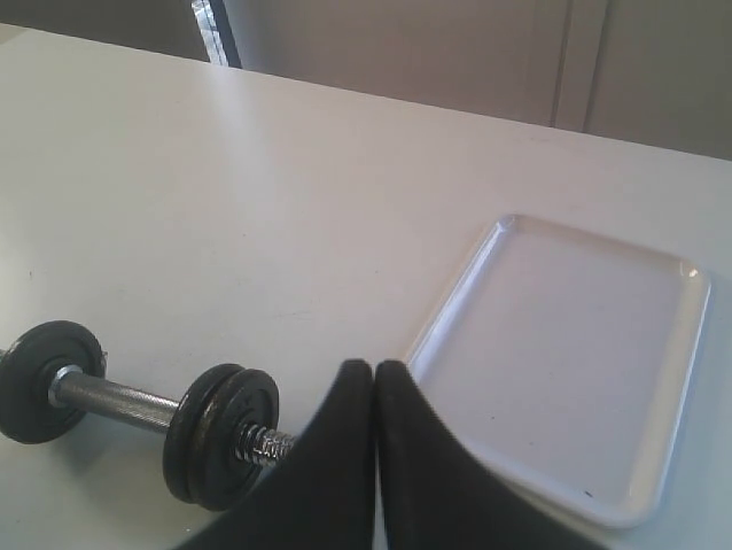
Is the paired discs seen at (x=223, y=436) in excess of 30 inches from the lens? No
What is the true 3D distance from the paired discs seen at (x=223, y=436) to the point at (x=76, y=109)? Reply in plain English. Looks like 26.1 inches.
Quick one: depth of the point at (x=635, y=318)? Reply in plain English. Depth: 18.7 inches.
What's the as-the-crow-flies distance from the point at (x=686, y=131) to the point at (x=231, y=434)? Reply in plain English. The distance is about 35.6 inches.
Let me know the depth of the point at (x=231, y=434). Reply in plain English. Depth: 14.5 inches.
